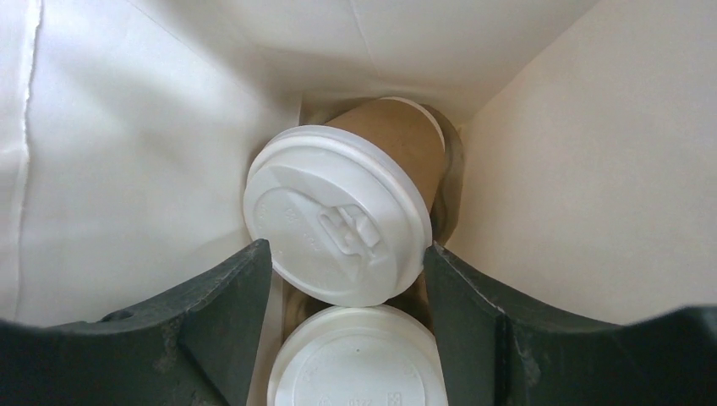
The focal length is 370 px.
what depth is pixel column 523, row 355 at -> 6.4 centimeters
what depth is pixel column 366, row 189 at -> 15.1 centimeters
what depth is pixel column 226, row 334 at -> 9.7 centimeters
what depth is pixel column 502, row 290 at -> 9.5 centimeters
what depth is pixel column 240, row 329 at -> 10.9 centimeters
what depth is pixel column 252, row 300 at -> 12.3 centimeters
